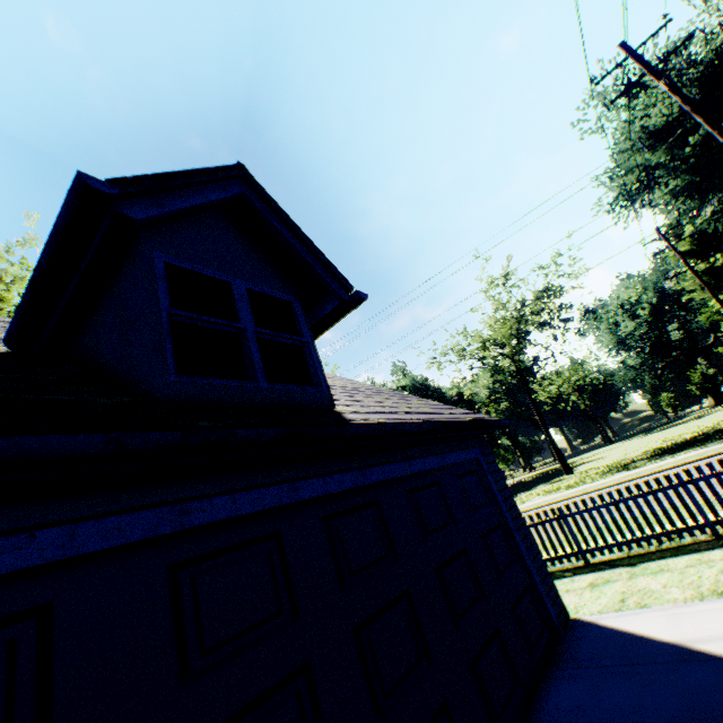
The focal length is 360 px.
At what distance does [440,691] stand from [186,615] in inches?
103

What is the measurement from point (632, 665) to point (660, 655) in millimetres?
353

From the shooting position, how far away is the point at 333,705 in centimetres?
261

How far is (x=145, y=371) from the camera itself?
3.23m

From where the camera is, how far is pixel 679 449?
75.8 ft

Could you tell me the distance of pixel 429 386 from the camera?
198ft

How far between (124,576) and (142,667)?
47 cm

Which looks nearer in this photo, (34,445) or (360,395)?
(34,445)

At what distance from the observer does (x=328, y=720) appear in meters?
2.53

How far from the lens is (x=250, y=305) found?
436 cm

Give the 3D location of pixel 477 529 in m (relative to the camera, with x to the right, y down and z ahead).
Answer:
(1.72, 2.49, 5.36)

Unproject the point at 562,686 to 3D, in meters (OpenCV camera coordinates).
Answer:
(2.43, 3.93, 4.38)

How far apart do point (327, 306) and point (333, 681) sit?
4131 millimetres

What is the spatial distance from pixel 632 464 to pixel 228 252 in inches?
1143

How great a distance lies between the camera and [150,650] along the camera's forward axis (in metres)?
2.03

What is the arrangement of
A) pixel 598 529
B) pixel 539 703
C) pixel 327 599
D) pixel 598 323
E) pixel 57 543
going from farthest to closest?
1. pixel 598 323
2. pixel 598 529
3. pixel 539 703
4. pixel 327 599
5. pixel 57 543

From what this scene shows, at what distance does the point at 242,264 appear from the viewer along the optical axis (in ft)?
15.2

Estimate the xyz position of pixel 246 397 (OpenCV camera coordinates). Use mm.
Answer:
(-1152, 357, 3631)

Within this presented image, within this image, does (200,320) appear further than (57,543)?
Yes

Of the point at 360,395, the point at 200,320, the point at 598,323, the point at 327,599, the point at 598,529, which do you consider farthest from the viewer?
the point at 598,323

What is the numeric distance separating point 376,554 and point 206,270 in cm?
356

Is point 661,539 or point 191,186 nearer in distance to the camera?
point 191,186

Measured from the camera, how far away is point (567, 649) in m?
5.13
